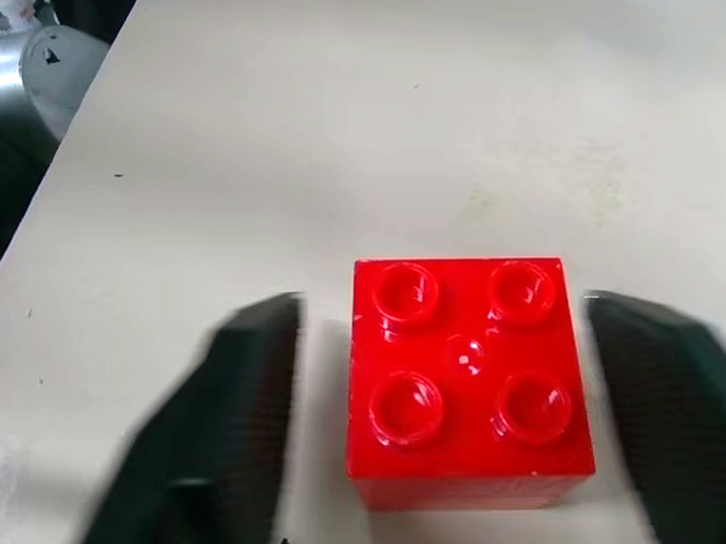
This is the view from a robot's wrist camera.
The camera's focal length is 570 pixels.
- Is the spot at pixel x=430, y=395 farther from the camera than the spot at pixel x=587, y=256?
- no
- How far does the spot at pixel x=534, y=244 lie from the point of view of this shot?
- about 121 mm
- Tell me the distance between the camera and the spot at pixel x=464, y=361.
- about 83 mm
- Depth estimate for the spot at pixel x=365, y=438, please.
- about 77 mm
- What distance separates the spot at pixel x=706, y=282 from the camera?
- about 113 mm
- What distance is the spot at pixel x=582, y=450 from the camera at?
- about 75 mm
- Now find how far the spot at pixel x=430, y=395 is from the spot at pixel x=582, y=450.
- about 22 mm
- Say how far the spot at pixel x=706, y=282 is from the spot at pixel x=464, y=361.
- about 65 mm
